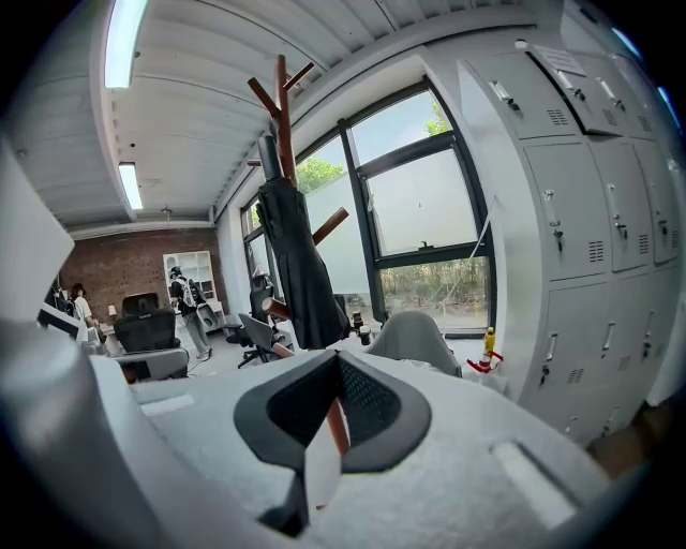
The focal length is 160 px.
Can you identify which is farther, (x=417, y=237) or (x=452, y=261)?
(x=417, y=237)

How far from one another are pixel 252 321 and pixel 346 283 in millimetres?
960

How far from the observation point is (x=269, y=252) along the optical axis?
2353mm

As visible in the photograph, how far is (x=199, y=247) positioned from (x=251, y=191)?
1.894m

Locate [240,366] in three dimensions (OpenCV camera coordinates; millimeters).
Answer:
(-1246, 1178, 1684)

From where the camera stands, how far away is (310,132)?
55.94 inches

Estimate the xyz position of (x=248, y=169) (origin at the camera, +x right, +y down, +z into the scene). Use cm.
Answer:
(-132.2, -148.0, 192.6)

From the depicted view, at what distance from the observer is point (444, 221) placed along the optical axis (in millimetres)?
1027

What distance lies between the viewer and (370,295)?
140.6cm

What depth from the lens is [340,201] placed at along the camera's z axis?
1533 millimetres

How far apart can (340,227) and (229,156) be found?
195.5cm

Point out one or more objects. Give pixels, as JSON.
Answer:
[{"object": "person", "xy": [185, 312]}, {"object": "brick wall", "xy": [129, 268]}]

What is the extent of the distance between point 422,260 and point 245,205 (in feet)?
10.524

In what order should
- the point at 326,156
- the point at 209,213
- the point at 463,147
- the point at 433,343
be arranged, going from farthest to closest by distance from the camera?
1. the point at 209,213
2. the point at 326,156
3. the point at 463,147
4. the point at 433,343

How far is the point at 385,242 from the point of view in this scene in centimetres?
133.2

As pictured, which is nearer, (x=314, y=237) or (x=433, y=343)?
(x=314, y=237)

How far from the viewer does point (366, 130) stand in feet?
4.083

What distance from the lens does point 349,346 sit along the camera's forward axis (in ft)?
4.428
